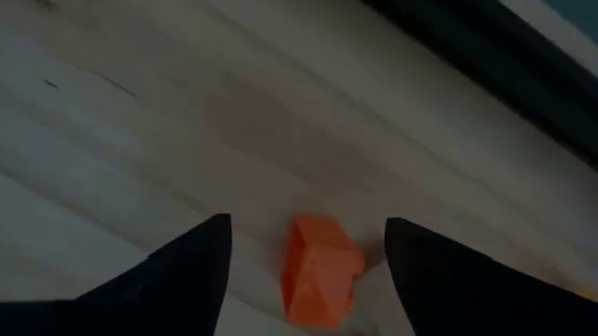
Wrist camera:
- How far away from the fingertips is the small orange block seen at 323,268?
[A] 2.7 centimeters [B] 5.3 centimeters
- A
